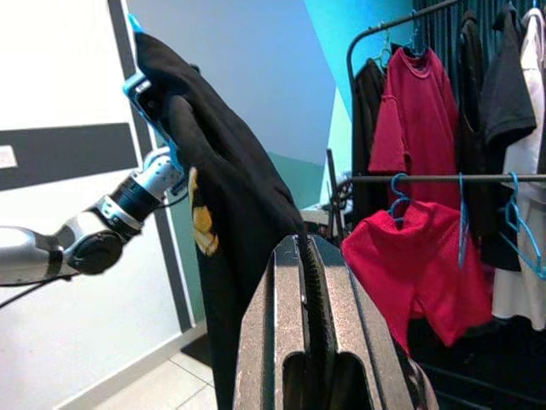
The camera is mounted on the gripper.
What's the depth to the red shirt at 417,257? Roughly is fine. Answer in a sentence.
It's 84 cm away.
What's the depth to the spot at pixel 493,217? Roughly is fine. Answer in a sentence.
It's 82 cm away.
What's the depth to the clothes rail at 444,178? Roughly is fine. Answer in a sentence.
It's 84 cm away.
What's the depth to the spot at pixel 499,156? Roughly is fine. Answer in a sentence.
It's 82 cm away.
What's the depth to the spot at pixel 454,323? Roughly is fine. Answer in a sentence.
It's 87 cm away.
